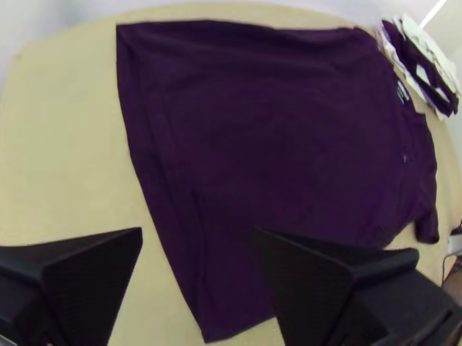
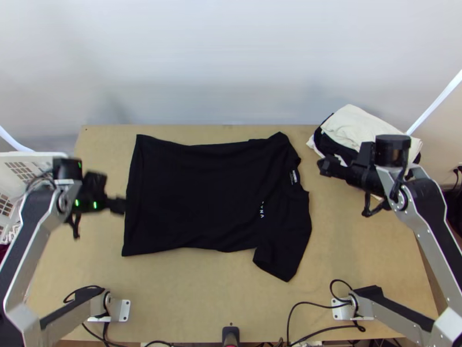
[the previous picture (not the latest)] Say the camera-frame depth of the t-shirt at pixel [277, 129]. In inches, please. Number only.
11.2

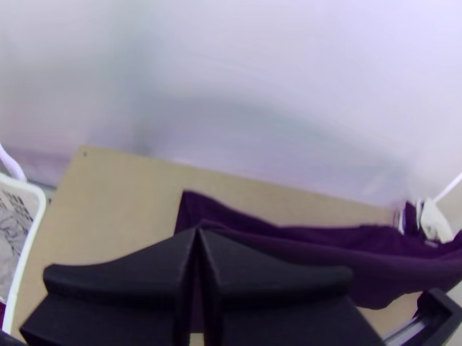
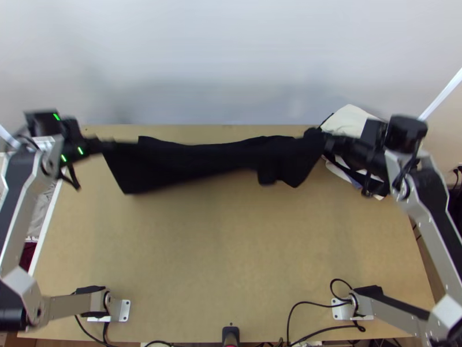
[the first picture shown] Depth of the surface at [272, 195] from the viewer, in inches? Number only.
10.2

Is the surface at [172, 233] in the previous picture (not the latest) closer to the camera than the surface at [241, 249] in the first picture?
No

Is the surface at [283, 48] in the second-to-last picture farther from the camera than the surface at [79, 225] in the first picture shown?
Yes

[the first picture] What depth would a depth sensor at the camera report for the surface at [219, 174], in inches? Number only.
10.0

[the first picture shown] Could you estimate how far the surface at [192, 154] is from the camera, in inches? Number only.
10.0

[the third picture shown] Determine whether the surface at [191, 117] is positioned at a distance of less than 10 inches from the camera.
No

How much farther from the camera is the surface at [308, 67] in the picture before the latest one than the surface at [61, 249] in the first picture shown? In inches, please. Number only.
13.1

